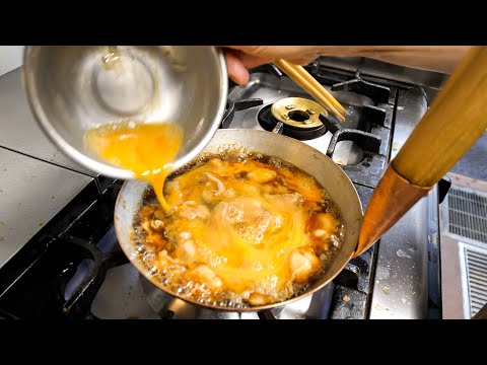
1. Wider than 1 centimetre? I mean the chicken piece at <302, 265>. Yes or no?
Yes
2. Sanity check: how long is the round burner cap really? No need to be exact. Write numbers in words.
Seven centimetres
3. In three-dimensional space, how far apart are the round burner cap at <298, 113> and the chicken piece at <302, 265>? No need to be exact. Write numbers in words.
Twenty-three centimetres
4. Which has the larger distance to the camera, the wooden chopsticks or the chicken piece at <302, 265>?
The wooden chopsticks
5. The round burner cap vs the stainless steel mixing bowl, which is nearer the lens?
The stainless steel mixing bowl
